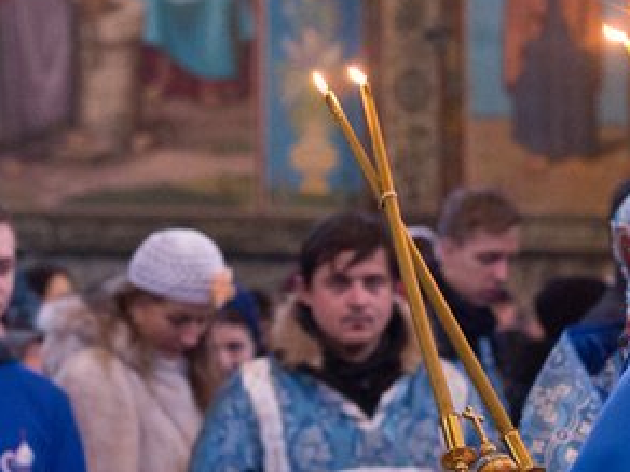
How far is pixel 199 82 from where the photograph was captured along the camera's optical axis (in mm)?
12709

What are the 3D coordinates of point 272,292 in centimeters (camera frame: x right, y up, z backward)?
(-22, -30, -1221)

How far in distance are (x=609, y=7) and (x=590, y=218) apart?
1.21 meters

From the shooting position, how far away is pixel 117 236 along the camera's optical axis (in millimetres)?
12241

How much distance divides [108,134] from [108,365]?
667cm

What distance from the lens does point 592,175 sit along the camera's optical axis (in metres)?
13.2

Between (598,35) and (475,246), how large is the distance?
6.61m

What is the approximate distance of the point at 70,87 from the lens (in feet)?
40.7

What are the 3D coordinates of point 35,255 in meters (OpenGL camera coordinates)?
(-1.46, -0.10, -12.03)

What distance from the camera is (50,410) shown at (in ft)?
18.1

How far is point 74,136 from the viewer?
12.4m

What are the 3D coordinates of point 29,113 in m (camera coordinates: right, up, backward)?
(-1.53, 0.66, -12.32)

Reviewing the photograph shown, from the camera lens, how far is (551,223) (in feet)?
42.8

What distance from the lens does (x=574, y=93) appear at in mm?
13178

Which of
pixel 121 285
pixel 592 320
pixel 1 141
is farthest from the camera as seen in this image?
pixel 1 141

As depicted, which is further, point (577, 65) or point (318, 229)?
point (577, 65)

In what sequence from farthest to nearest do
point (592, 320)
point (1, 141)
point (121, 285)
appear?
point (1, 141)
point (121, 285)
point (592, 320)

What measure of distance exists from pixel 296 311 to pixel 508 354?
5.48 feet

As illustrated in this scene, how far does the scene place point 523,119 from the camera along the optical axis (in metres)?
13.1

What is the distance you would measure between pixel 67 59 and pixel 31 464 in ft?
23.5

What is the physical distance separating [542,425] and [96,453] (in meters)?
1.57

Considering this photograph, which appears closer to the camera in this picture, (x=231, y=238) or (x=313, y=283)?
(x=313, y=283)
